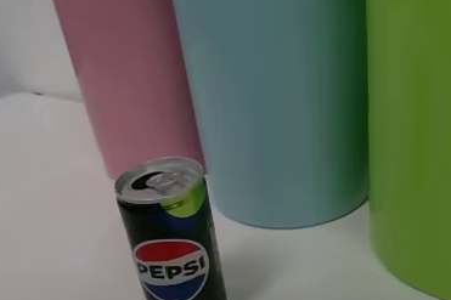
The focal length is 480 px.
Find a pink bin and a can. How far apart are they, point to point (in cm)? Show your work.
Pink bin: at (118, 24), depth ≈ 40.2 cm
Can: at (167, 219), depth ≈ 25.8 cm
Difference in the image plane ≈ 16.7 cm
Depth difference = 40.2 - 25.8 = 14.4 cm
Straight-line distance = √(difference in the image plane² + depth difference²) = √(16.7² + 14.4²) = 22.1 cm
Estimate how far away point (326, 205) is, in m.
0.383
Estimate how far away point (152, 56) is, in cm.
41.4
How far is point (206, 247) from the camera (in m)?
0.278
